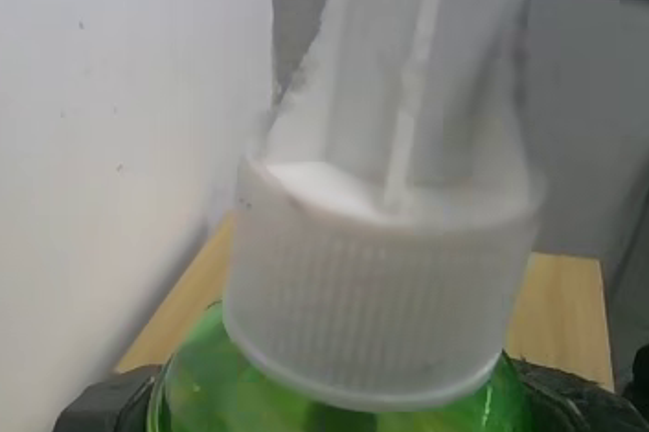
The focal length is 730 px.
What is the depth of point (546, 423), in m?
0.075
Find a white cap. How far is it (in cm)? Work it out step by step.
Pixel: (390, 193)
Edges: (273, 125), (525, 155)
Size in pixels = sqrt((525 - 273)^2 + (155 - 125)^2) = 254 px
Physical size: about 2.0 cm
Depth = focal length * physical size / size in pixels = 730 * 2.0 / 254 = 5.7 cm
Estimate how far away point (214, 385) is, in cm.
6.9
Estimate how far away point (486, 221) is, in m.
0.056
